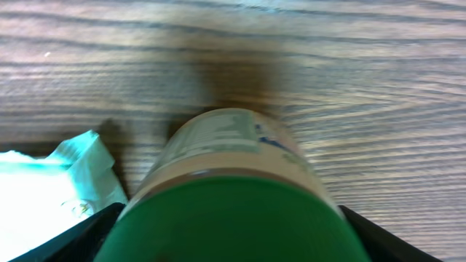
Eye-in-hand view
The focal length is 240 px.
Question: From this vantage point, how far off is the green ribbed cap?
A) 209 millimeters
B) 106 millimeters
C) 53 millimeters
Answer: C

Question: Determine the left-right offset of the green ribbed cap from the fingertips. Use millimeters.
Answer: 1 millimeter left

